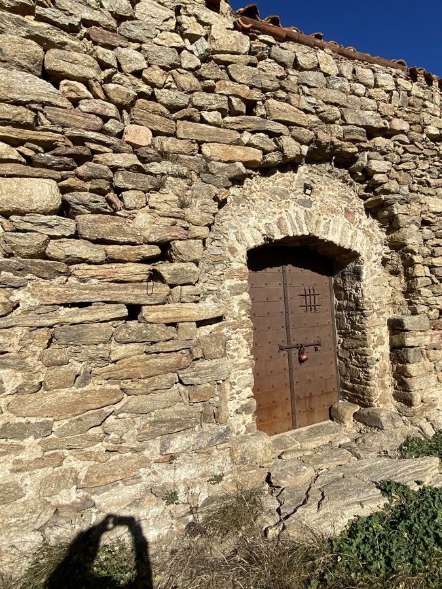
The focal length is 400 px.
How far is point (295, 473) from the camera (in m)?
3.043
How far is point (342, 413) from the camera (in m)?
4.039
